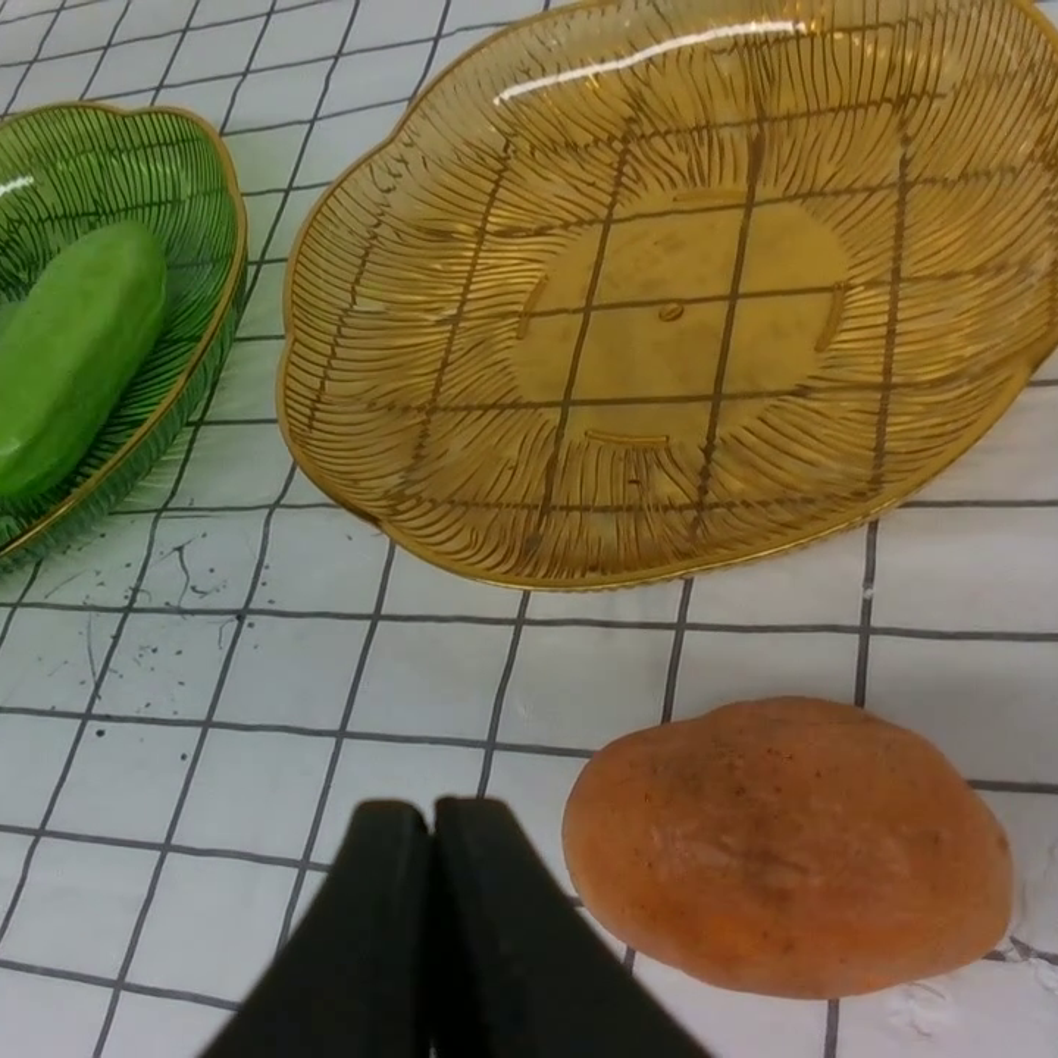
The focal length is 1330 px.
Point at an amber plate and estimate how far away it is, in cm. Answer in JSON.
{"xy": [701, 266], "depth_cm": 43.7}
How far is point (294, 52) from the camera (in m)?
0.60
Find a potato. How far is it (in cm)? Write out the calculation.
Position in the image: (786, 847)
Opposite edges: (771, 700), (802, 997)
Span in pixels = √((802 - 771)² + (997 - 700)²) = 299 px
Real span ≈ 6.1 cm
Distance = focal length · real span / span in pixels = 1330 · 6.1 / 299 = 27.1 cm
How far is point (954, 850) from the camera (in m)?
0.26
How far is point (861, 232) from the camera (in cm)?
41.8
